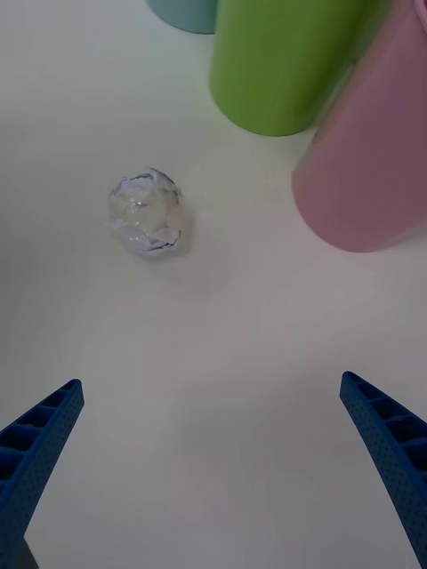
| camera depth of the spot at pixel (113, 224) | 0.327 meters. |
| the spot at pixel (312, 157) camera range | 0.360 meters. |
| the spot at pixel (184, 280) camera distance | 0.367 meters. |
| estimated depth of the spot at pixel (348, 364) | 0.368 meters. |
